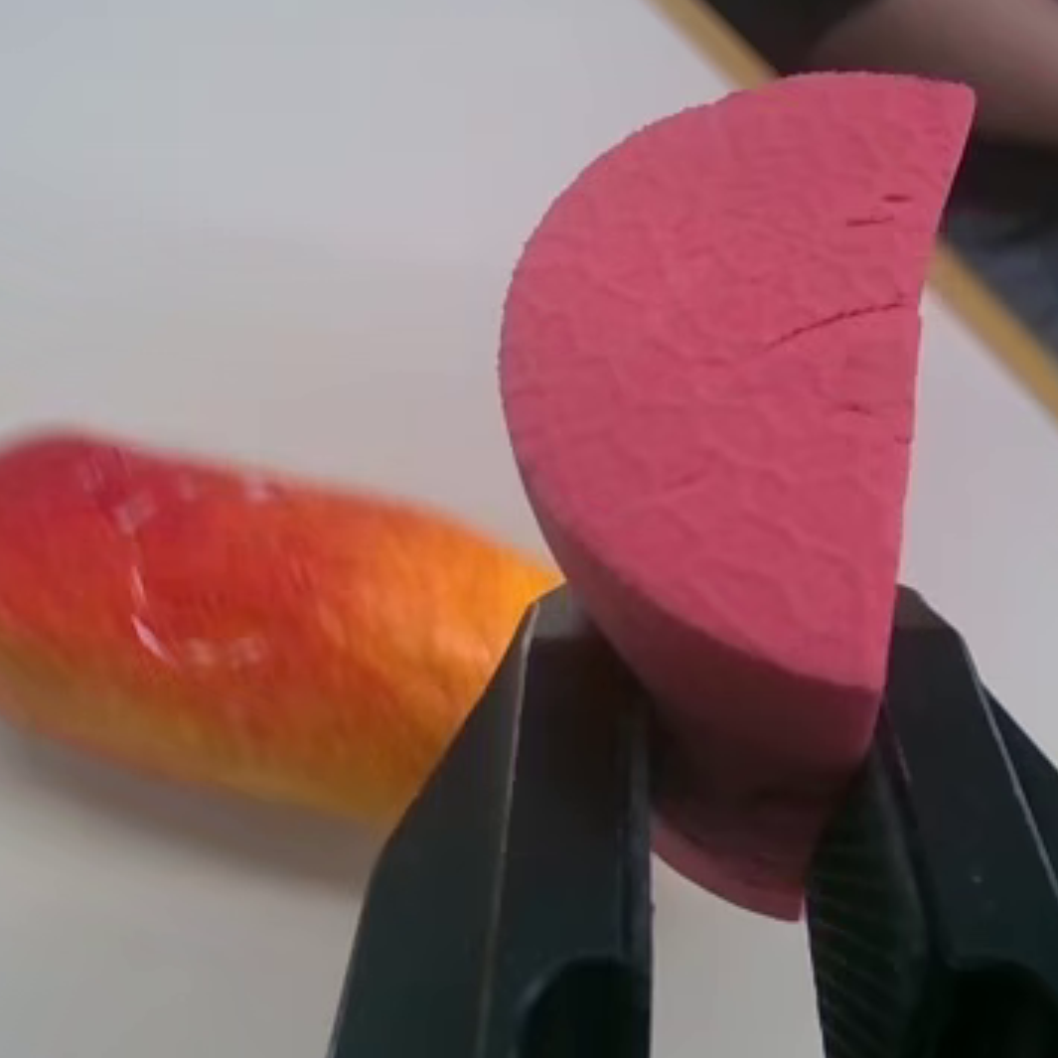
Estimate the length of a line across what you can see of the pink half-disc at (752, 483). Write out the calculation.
Physical size ≈ 2.3 cm
Opposite edges: (513, 446), (904, 507)
Size in pixels = √((904 − 513)² + (507 − 446)²) = 396 px
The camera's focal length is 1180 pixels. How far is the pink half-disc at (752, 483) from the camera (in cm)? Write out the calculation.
Distance from the camera = focal length × physical size ÷ size in pixels = 1180 × 2.3 ÷ 396 = 6.9 cm
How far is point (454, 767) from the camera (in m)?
0.068
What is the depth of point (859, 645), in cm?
6.2
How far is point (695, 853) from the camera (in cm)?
8.5
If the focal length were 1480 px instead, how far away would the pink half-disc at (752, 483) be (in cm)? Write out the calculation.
Distance from the camera = focal length × physical size ÷ size in pixels = 1480 × 2.3 ÷ 396 = 8.6 cm
